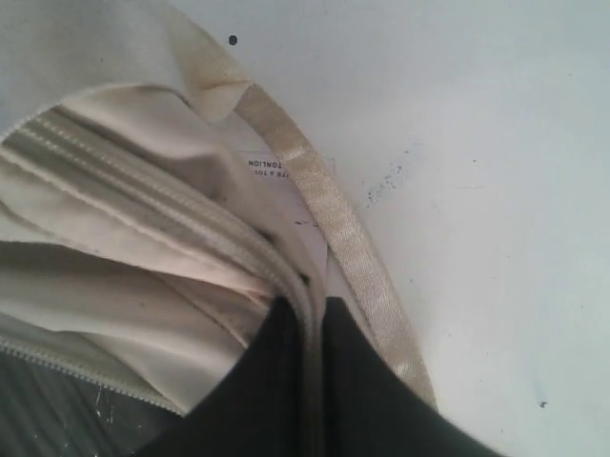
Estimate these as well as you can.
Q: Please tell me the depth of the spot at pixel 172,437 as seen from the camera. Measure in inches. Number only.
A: 2.5
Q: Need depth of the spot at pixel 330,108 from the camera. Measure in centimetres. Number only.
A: 21.4
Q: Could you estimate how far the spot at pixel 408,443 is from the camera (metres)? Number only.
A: 0.061
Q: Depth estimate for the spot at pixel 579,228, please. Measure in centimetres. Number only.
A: 20.4
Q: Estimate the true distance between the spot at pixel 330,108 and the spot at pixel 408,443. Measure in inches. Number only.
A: 6.7
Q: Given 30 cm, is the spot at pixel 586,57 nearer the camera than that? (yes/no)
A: Yes
